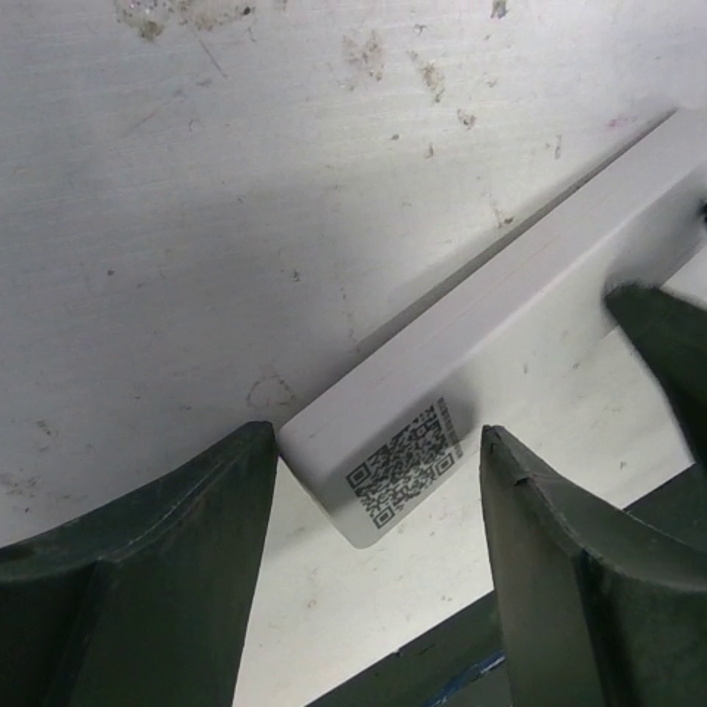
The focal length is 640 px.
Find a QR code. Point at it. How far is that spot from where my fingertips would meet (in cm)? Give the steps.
Where the fingertips would meet: at (375, 434), depth ≈ 14.9 cm
QR code: at (407, 464), depth ≈ 15.1 cm
Ahead = object depth - fingertip depth = 15.1 - 14.9 = 0.2 cm
Right of the fingertips ≈ 0.7 cm
Down from the fingertips ≈ 0.7 cm
Total distance = sqrt(ahead^2 + right^2 + down^2) = sqrt(0.2^2 + 0.7^2 + 0.7^2) = 1.0 cm
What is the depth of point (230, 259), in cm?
12.4
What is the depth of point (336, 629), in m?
0.22
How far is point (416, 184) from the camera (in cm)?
14.1
